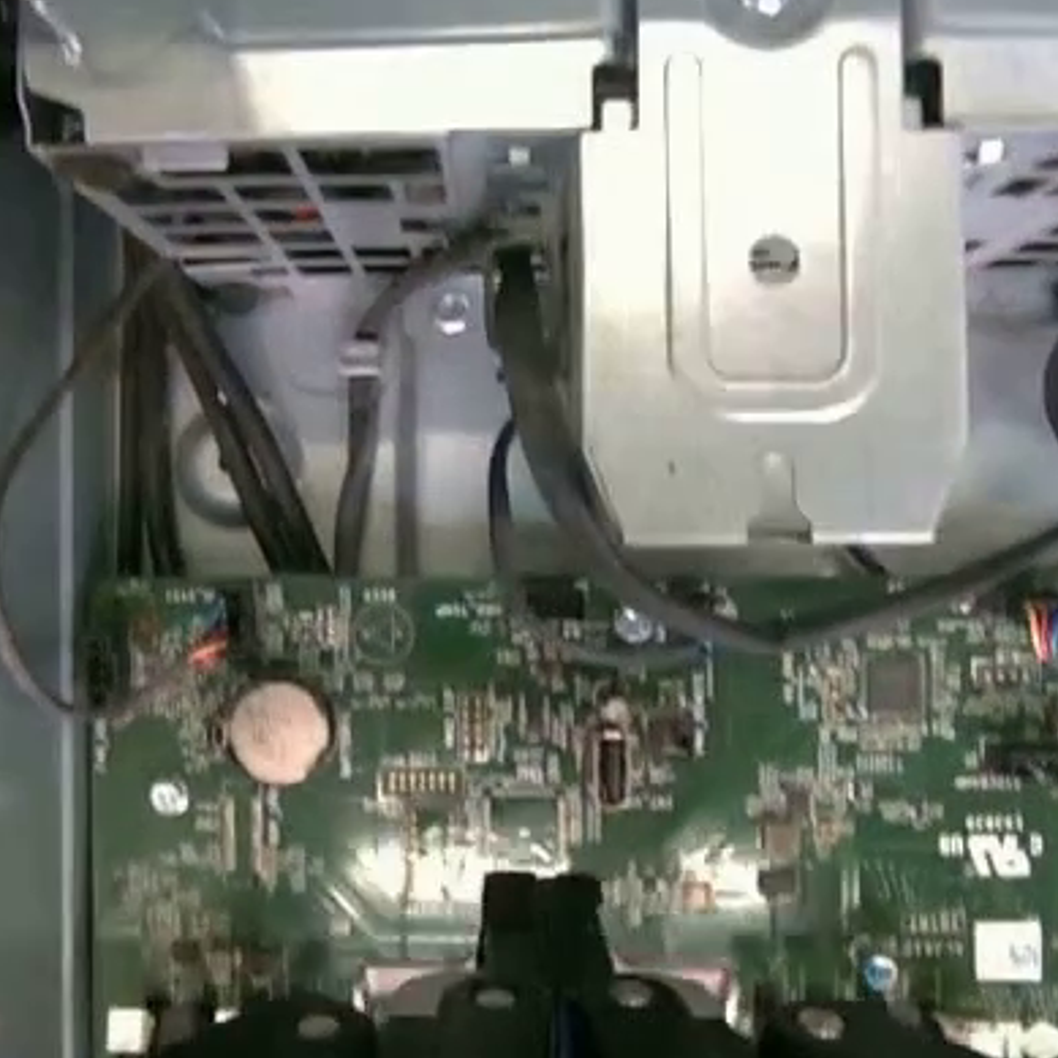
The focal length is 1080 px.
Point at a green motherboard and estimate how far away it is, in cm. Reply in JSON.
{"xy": [915, 817], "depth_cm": 21.4}
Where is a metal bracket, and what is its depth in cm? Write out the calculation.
Location: (771, 308)
Endpoints: (580, 198), (958, 198)
Apparent size = 958 - 580 = 378 px
Physical size ≈ 4.8 cm
Distance from the camera = focal length * physical size / apparent size = 1080 * 4.8 / 378 = 13.7 cm
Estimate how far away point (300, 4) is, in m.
0.14
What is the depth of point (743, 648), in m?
0.19
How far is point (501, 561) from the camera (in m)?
0.22
